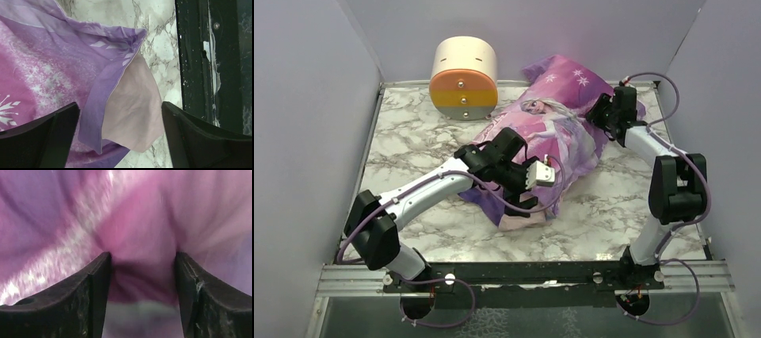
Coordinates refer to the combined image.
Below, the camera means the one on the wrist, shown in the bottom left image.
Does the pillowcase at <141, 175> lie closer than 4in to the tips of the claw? Yes.
